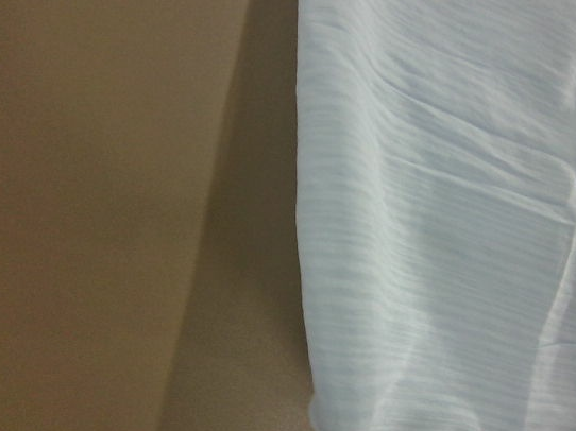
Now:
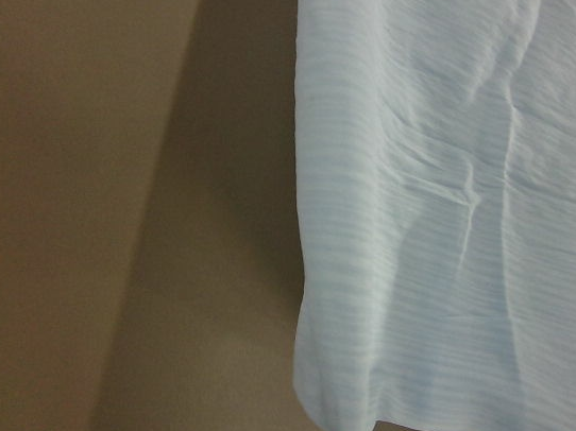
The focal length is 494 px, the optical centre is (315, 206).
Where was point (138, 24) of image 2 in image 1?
[199, 27]
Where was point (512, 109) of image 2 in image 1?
out of view
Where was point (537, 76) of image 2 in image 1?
out of view
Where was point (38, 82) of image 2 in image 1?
[91, 93]
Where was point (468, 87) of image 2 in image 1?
[562, 88]
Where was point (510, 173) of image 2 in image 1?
out of view
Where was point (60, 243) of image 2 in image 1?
[115, 274]
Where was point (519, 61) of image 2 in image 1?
out of view
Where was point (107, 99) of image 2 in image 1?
[166, 111]
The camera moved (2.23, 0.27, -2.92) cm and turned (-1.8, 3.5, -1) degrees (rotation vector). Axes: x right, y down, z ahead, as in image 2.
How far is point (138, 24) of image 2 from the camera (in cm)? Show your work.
Match in image 1: (199, 27)
Lens distortion: small
Corrected for the turn = (199, 27) rotated by (1.8, -3.5, 1) degrees = (168, 4)
Shift in x = 168 - 138 = 30 px
Pixels from centre = 168 - 315 = -147 px
Depth = (focal length * move right - pixels from centre * move ahead) / shift = (494 * 2.23 - (-147) * (-2.92)) / 30 = (1101.62 - 429.24) / 30 = 672.38 / 30 = 22.4 cm
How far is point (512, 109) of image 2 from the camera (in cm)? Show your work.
Match in image 1: out of view, so can't triangulate
Depth ≈ 28.8 cm
